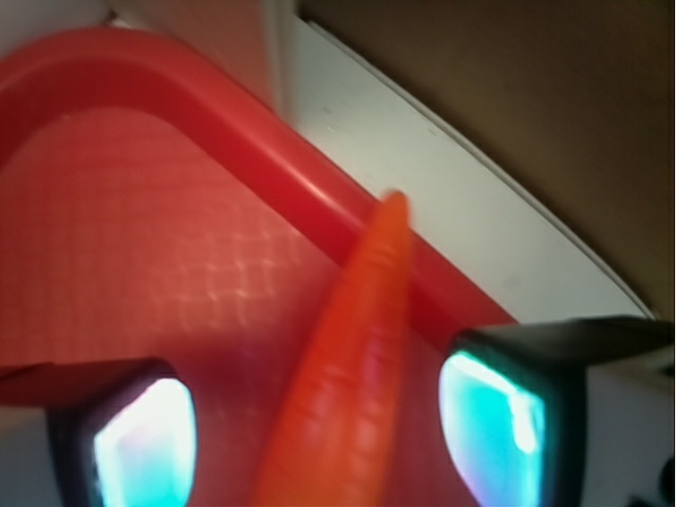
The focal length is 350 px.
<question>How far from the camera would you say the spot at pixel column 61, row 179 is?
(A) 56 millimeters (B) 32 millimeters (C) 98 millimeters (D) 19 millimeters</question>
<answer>C</answer>
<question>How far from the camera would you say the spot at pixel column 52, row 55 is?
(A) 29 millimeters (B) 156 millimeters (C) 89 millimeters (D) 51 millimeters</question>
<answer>C</answer>
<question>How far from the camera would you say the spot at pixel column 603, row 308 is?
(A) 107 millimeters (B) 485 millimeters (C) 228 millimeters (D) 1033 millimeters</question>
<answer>A</answer>
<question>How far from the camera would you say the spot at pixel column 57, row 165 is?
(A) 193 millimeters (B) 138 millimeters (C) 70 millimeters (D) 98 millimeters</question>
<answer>D</answer>
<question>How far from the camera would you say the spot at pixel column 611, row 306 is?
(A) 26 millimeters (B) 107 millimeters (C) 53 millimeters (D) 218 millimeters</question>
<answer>B</answer>
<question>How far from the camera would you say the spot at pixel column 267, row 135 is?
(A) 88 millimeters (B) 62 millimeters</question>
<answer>A</answer>
